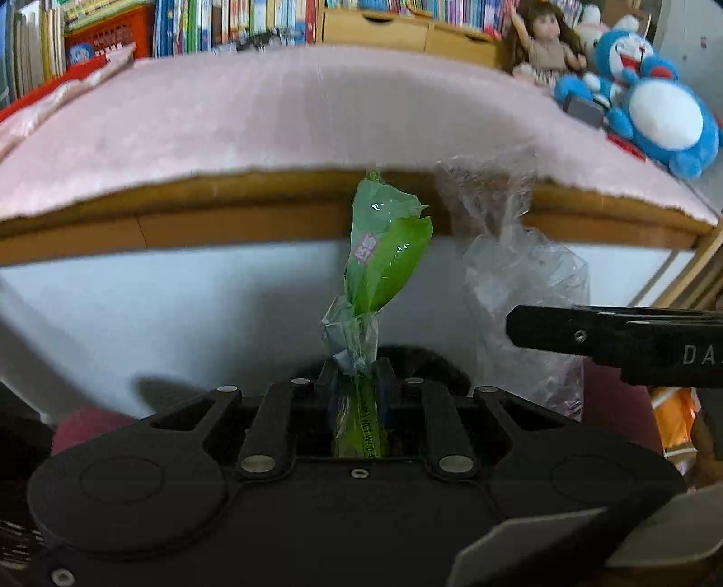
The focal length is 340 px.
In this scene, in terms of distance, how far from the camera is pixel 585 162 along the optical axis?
0.25 m

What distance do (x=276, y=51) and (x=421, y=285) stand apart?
1.542ft

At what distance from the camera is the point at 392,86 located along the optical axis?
317mm

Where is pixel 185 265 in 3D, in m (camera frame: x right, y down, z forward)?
(-0.153, -0.017, 0.268)

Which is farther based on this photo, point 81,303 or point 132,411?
point 132,411

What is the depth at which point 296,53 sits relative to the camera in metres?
0.46

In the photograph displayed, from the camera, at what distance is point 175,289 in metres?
0.29

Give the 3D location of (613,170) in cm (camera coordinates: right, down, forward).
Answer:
(26.5, -12.0, 26.3)

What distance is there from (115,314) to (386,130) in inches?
12.84

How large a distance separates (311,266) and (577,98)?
51.0 cm

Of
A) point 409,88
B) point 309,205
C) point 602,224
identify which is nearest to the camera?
point 309,205

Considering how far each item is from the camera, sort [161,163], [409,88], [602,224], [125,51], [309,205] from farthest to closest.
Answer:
[125,51] > [409,88] > [602,224] > [309,205] > [161,163]

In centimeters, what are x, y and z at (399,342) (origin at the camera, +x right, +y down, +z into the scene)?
(5.0, 7.2, 41.7)

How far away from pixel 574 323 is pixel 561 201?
17.0 centimetres

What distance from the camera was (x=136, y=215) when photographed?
0.630 ft

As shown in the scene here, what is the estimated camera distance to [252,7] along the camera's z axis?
0.53m

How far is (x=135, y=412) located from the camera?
47.2 centimetres

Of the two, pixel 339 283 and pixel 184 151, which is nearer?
pixel 184 151

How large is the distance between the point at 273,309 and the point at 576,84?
619 mm

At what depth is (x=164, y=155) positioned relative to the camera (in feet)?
0.57

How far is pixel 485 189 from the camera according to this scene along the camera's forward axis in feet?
0.62

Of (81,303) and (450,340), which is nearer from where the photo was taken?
(81,303)

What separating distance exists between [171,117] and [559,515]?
0.32m
